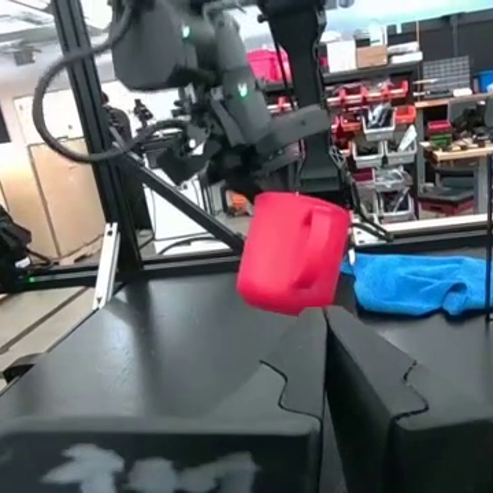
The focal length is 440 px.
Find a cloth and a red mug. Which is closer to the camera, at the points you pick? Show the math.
Cloth: at (408, 285), depth ≈ 57.0 cm
Red mug: at (299, 226), depth ≈ 34.5 cm
Comparison: 34.5 < 57.0
Closer: red mug
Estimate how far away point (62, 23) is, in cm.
68.8
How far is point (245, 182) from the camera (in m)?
0.410
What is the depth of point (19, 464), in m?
0.034
